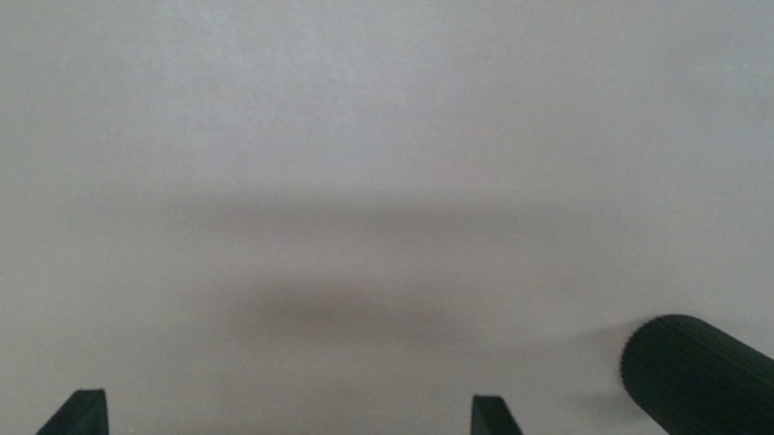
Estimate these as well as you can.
Where is the black ribbed cylinder at (747,415) relative to my fingertips, in my own frame? Report lengths in inches. Return JSON. Positive means left and down and forward. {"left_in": -11.3, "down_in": 4.8, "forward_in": 8.9}
